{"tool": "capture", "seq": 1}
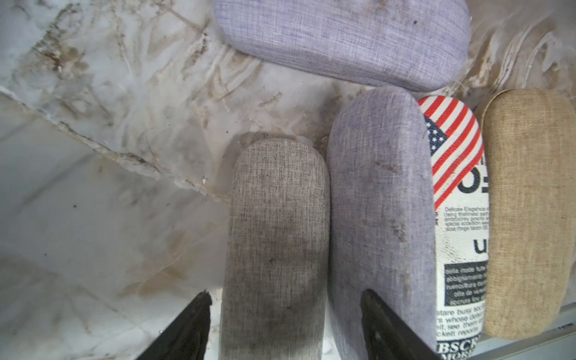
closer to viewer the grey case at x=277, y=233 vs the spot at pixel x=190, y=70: the grey case at x=277, y=233
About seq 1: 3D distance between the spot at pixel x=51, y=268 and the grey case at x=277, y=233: 14.7 cm
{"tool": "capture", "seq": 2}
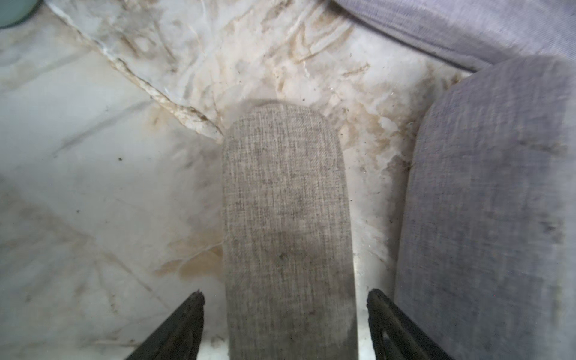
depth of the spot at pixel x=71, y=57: 10.5 cm
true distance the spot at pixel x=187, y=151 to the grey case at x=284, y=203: 6.4 cm
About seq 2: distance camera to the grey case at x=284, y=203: 8.8 cm
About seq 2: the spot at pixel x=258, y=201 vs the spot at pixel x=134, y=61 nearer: the spot at pixel x=258, y=201
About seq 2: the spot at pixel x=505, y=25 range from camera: 9.6 cm
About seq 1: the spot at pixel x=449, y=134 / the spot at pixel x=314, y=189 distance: 8.8 cm
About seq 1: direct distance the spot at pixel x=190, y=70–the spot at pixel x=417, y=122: 13.7 cm
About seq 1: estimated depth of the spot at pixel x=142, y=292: 13.3 cm
